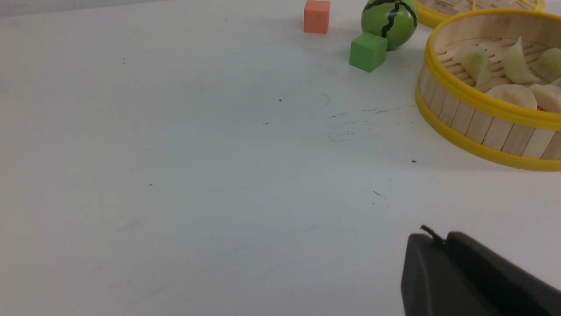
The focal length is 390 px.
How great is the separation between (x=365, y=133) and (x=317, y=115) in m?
0.06

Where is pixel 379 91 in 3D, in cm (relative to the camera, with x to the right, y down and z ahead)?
(12.1, -8.8, 49.3)

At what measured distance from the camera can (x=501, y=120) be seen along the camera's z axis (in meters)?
0.37

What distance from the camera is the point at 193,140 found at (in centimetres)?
44.0

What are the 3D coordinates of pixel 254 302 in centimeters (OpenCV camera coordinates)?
(-2.2, 10.7, 30.4)

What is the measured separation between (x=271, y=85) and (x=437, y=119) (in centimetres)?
20.5

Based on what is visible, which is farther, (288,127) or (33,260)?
(288,127)

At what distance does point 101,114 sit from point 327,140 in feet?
0.90

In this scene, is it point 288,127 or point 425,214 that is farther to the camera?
point 288,127

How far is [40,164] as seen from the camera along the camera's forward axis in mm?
420

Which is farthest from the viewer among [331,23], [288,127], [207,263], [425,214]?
[331,23]

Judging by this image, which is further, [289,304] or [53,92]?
[53,92]

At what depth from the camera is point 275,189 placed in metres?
0.39

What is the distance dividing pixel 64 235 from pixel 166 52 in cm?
32.4

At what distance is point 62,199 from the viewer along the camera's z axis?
0.39m

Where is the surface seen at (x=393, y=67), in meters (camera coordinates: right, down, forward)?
(0.149, -0.127, 0.531)

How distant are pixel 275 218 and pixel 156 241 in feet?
0.35

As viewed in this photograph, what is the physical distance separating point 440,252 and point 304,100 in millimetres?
400

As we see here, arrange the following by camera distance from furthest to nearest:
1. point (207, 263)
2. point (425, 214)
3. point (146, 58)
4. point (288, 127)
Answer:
1. point (146, 58)
2. point (288, 127)
3. point (425, 214)
4. point (207, 263)

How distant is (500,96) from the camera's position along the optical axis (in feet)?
1.30

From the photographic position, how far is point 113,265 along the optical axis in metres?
0.33

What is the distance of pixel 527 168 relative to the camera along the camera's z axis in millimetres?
393

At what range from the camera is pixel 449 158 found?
1.337 feet
